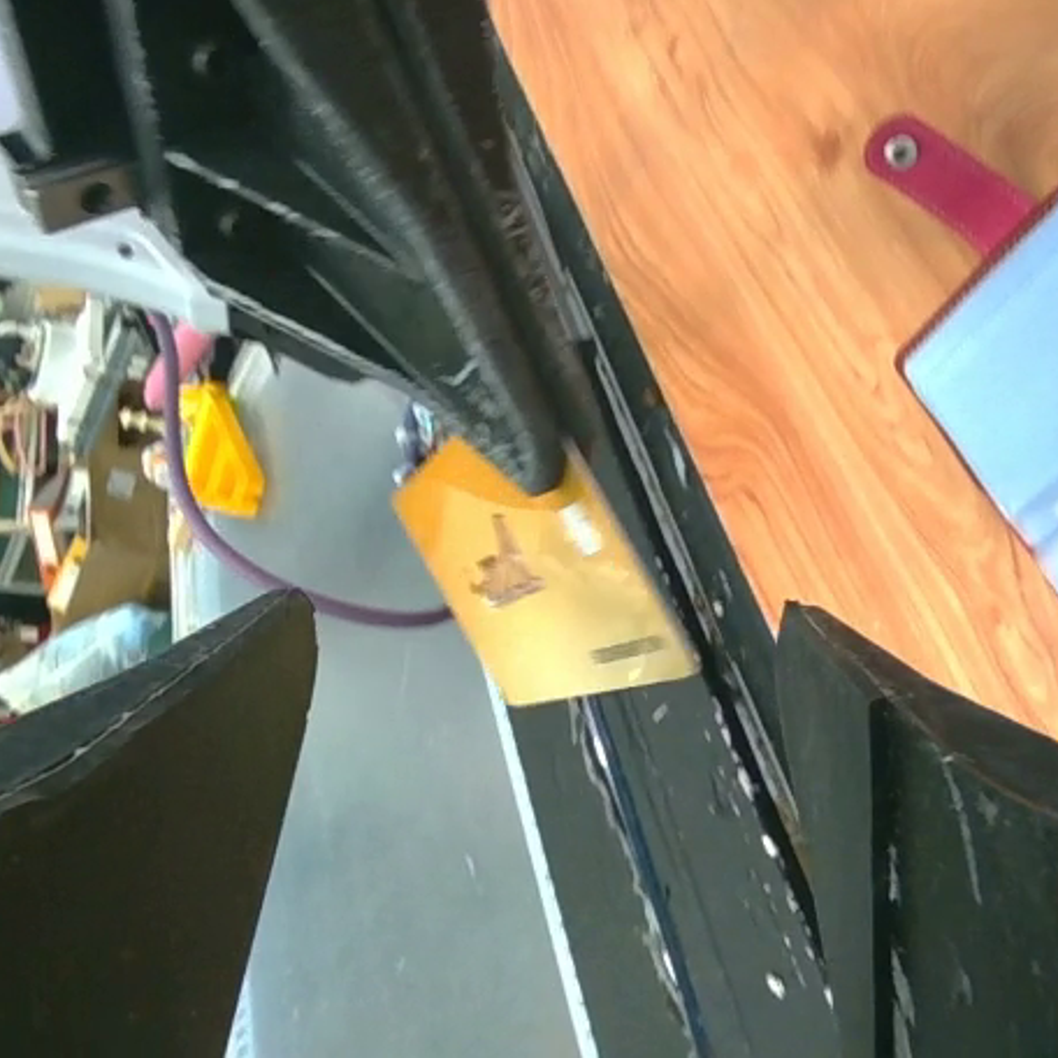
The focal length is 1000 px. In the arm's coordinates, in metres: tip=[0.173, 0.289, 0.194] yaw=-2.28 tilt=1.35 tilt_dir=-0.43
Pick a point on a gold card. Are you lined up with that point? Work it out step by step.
Gold card: at (567, 622)
Going straight down, the gripper lands at: (661, 635)
Offset right in the picture ≈ -0.016 m
Offset up in the picture ≈ 0.003 m
Picture right, in the arm's axes = (cos(yaw), sin(yaw)) = (cos(-2.28), sin(-2.28)) = (-0.651, -0.759)
Picture up, in the arm's axes = (-sin(yaw), cos(yaw)) = (0.759, -0.651)
Move = offset right × picture right + offset up × picture up = -0.016 × (-0.651, -0.759) + 0.003 × (0.759, -0.651) = (0.013, 0.010) m
New position = tip + move = (0.173, 0.289) + (0.013, 0.010) = (0.186, 0.299) m
Length of the move = √(0.013² + 0.010²) = 0.016 m
Lined up (within 0.02 m)? 0.016 < 0.02, so yes
